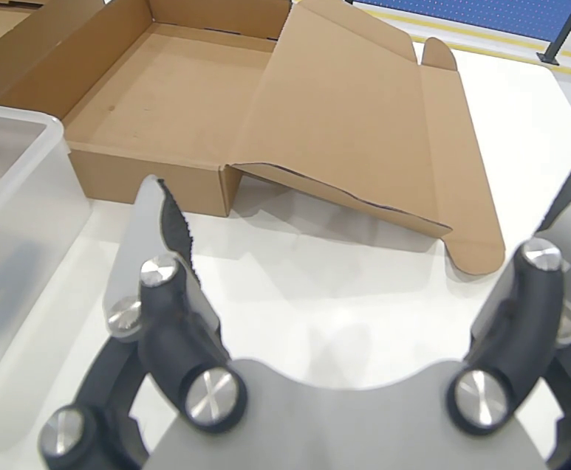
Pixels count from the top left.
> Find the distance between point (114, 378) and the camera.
8.8 cm.
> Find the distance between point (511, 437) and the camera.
5.6 cm.
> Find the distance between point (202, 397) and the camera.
6.7 cm.
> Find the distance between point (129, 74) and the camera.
43.7 cm.
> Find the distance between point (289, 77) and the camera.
34.9 cm.
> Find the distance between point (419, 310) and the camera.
28.8 cm.
